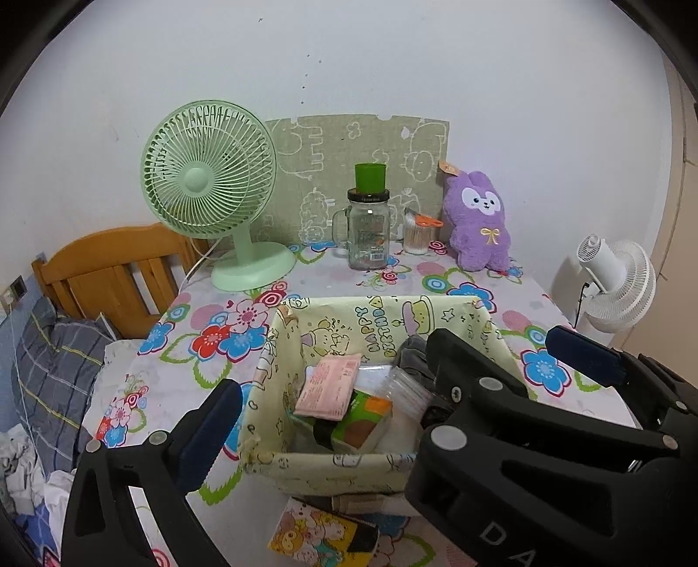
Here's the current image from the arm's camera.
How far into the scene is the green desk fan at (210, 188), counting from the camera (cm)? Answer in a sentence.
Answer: Measured from the camera, the green desk fan at (210, 188) is 30.1 cm away.
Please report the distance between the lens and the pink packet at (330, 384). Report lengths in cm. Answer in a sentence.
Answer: The pink packet at (330, 384) lies at roughly 22.1 cm from the camera.
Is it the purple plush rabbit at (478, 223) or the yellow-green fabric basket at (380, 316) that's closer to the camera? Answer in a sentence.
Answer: From the camera's viewpoint, the closer of the purple plush rabbit at (478, 223) and the yellow-green fabric basket at (380, 316) is the yellow-green fabric basket.
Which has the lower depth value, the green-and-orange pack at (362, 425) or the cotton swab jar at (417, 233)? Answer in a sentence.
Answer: Of the green-and-orange pack at (362, 425) and the cotton swab jar at (417, 233), the one in front from the camera's view is the green-and-orange pack.
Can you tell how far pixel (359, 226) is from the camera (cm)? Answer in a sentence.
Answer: From the viewpoint of this photo, pixel (359, 226) is 44.0 cm away.
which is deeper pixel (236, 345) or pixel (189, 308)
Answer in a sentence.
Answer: Between pixel (236, 345) and pixel (189, 308), the greater distance from the camera belongs to pixel (189, 308).
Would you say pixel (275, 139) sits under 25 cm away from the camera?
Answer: No.
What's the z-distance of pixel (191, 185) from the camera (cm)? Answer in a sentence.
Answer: Pixel (191, 185) lies at roughly 28.8 cm from the camera.
